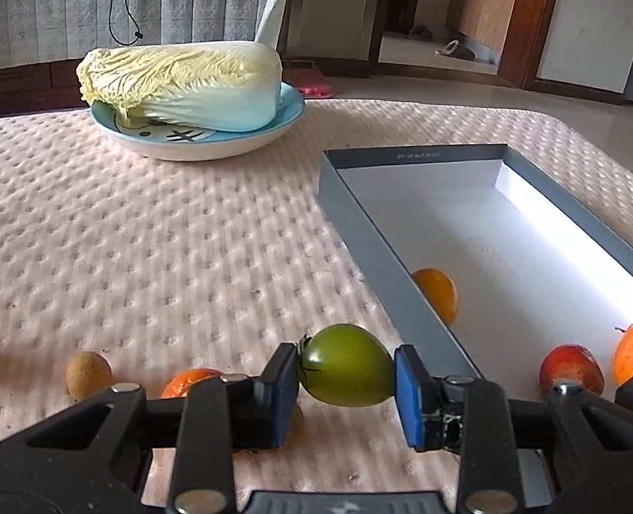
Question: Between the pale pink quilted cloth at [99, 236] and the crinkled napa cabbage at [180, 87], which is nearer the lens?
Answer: The pale pink quilted cloth is closest.

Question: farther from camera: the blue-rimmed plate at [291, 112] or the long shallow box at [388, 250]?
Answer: I'd go with the blue-rimmed plate.

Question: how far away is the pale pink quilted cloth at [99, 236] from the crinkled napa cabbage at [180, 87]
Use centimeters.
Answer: 16.2cm or so.

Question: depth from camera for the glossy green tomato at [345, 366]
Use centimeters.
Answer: Close to 14.4cm.

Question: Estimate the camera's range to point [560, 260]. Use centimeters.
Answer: About 33.7cm from the camera.

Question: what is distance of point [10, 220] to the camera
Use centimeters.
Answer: I'd estimate 31.3cm.

